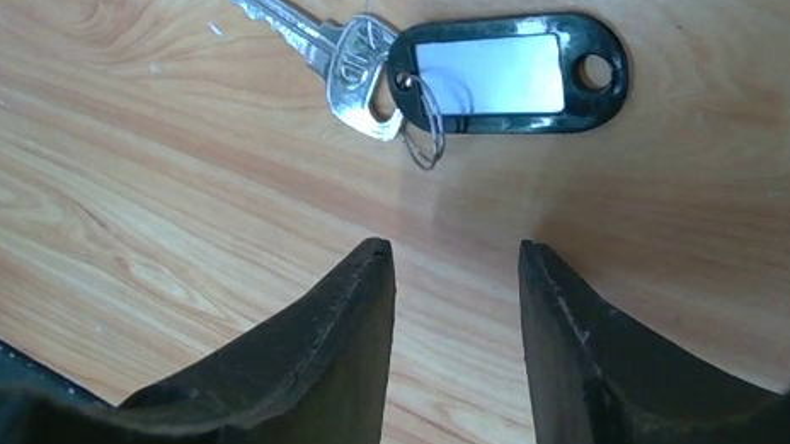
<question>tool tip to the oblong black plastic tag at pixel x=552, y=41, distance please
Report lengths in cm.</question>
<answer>The gap from the gripper tips to the oblong black plastic tag at pixel x=552, y=41 is around 5.0 centimetres.</answer>
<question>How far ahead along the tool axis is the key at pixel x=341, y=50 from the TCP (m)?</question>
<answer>The approach depth from the fingertips to the key at pixel x=341, y=50 is about 0.034 metres.</answer>
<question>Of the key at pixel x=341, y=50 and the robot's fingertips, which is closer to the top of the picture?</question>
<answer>The key at pixel x=341, y=50 is closer to the top edge than the robot's fingertips.</answer>
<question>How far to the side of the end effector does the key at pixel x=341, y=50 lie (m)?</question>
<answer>To be in line with the key at pixel x=341, y=50, the fingertips should slide 0.021 metres left.</answer>
